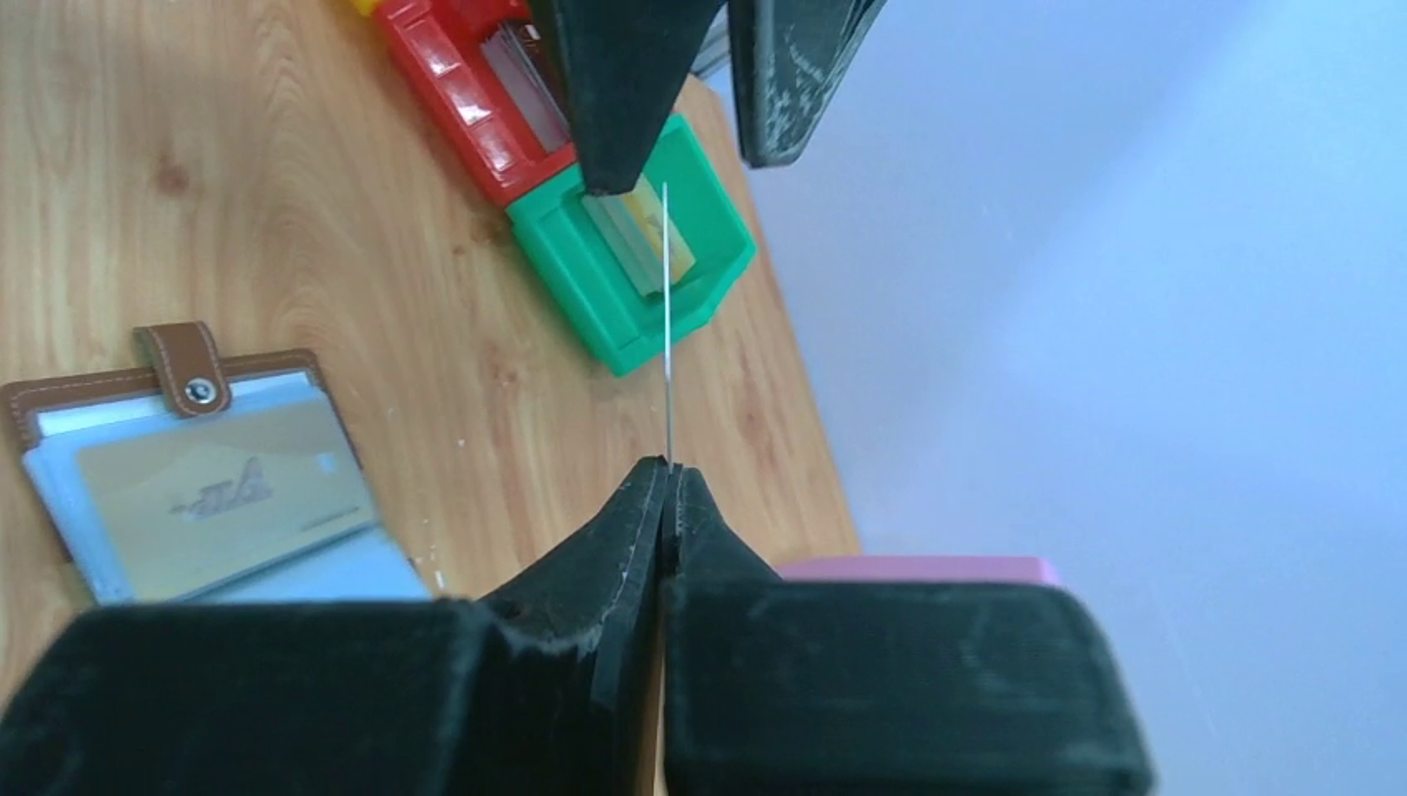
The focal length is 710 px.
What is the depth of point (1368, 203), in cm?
52.2
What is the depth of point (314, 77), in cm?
36.3
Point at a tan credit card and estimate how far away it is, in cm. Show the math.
Pixel: (231, 490)
Edge pixels: (201, 422), (257, 565)
Size in pixels = sqrt((257 - 201)**2 + (565 - 422)**2) = 154 px
True size ~ 5.5 cm
Distance from the camera = focal length * true size / size in pixels = 710 * 5.5 / 154 = 25.4 cm
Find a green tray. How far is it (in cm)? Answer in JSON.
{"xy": [618, 315], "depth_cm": 43.3}
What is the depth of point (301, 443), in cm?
27.7
